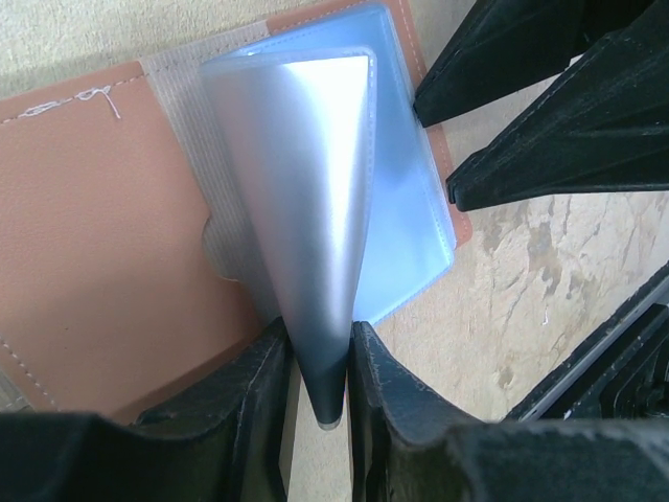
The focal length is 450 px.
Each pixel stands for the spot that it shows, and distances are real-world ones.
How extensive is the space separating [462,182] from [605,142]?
1.59 inches

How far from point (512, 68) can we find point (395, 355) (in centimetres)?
11.8

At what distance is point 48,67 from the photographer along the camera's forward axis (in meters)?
0.107

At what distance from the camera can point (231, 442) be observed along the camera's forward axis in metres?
0.070

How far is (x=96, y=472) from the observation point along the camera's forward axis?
1.52 inches

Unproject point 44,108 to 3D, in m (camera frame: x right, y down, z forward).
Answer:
(-0.068, -0.034, 0.107)

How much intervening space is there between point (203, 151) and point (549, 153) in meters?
0.098

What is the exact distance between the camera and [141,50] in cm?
11.8

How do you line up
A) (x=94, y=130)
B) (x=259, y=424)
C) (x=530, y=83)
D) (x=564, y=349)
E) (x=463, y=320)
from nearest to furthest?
1. (x=259, y=424)
2. (x=94, y=130)
3. (x=530, y=83)
4. (x=463, y=320)
5. (x=564, y=349)

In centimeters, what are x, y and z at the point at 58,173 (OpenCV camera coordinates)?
(-6.7, -1.9, 11.1)

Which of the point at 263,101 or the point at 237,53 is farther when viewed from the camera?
the point at 237,53

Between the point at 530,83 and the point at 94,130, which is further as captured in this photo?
the point at 530,83

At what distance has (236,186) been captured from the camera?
138mm

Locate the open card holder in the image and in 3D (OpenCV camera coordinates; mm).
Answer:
(54, 242), at (-69, -2, 112)

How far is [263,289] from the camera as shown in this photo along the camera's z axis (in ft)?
0.487

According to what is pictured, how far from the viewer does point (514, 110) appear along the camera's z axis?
0.219m

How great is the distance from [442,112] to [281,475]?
5.04 inches

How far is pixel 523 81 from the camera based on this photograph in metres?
0.156
